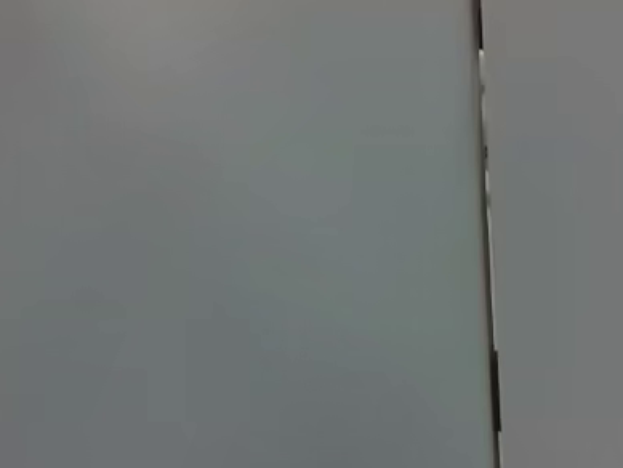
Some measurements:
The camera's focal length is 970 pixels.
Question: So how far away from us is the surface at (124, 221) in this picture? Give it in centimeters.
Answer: approx. 57 cm

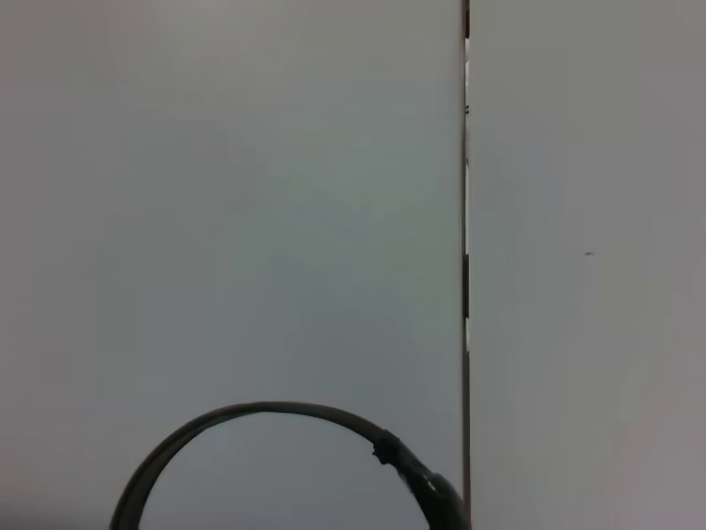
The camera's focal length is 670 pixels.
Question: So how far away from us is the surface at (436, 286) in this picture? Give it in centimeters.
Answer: approx. 45 cm

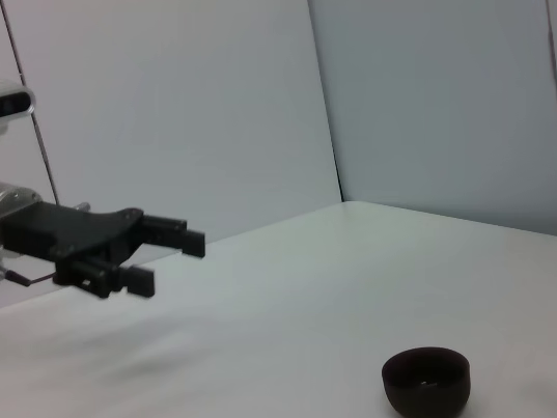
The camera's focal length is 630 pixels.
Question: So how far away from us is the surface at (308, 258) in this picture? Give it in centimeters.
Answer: approx. 72 cm

